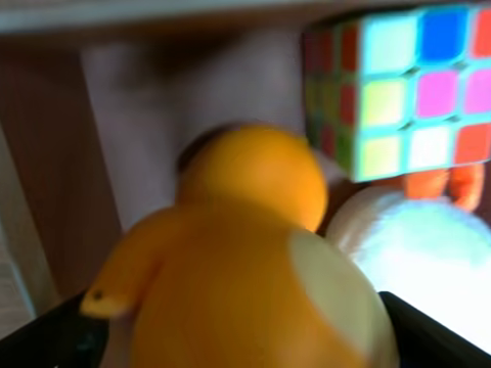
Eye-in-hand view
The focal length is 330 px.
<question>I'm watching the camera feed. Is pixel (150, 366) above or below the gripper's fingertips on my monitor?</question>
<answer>below</answer>
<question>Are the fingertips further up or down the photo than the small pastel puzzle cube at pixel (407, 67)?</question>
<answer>down</answer>
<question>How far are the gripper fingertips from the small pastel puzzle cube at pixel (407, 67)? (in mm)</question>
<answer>96 mm</answer>
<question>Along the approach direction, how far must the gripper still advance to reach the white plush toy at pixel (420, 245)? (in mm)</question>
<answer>37 mm</answer>
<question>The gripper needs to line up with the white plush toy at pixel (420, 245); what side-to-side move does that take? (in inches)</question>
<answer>2.8 in right</answer>
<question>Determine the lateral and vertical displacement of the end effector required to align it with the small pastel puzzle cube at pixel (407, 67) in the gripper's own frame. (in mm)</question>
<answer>58 mm right and 58 mm up</answer>
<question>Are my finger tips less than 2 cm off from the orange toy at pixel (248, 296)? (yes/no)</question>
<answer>no</answer>
